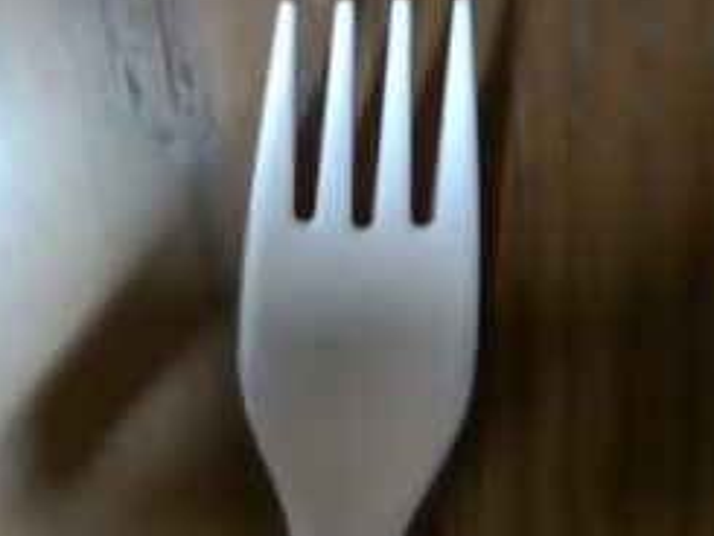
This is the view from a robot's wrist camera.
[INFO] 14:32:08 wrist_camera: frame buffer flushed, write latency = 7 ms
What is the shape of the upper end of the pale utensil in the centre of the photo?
It divides into four long, narrow prongs that taper toward their tips.

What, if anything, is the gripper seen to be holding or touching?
No part of a gripper is visible, so it cannot be seen holding or touching anything.

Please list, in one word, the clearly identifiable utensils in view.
Fork

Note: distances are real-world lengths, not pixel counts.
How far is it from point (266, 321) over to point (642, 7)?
0.052 m

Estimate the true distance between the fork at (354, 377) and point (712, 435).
0.043 m

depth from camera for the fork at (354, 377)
0.112 m

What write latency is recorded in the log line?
7 ms

